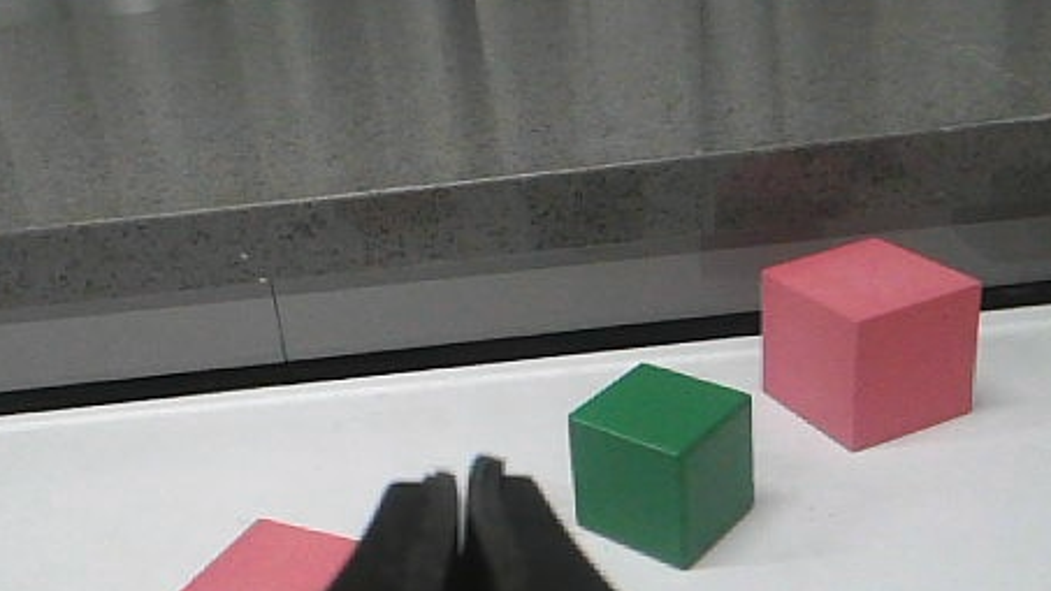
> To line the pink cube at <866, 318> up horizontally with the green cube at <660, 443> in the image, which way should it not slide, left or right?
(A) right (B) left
(A)
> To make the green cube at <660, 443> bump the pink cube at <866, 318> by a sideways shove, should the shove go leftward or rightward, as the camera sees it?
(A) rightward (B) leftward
(A)
